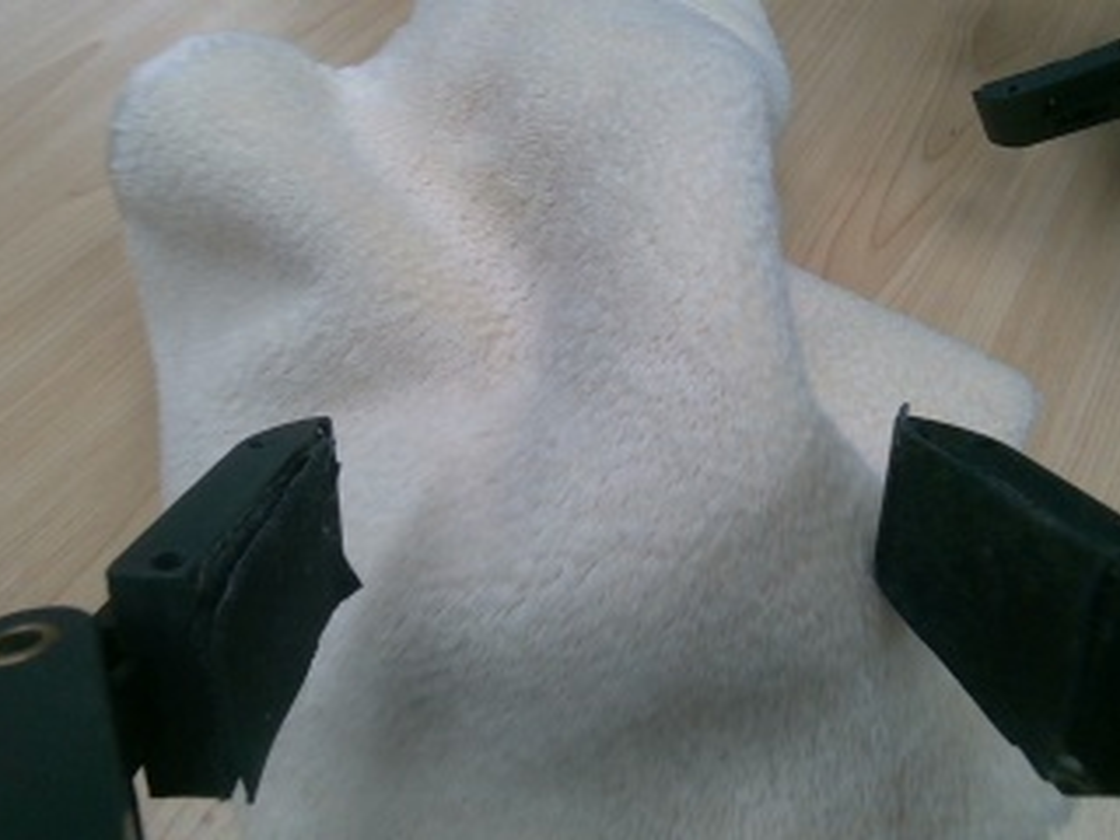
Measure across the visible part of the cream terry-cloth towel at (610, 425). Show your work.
Real size ≈ 19.3 cm
Opposite edges: (167, 456), (1030, 397)
Size in pixels = sqrt((1030 - 167)^2 + (456 - 397)^2) = 865 px
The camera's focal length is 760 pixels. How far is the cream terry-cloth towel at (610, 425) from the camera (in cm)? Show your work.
Distance from the camera = focal length * real size / size in pixels = 760 * 19.3 / 865 = 17.0 cm
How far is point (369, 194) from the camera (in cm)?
17.5
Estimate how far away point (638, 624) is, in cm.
10.1
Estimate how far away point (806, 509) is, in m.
0.102
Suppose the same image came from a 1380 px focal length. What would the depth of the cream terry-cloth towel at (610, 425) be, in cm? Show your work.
Distance from the camera = focal length * real size / size in pixels = 1380 * 19.3 / 865 = 30.8 cm
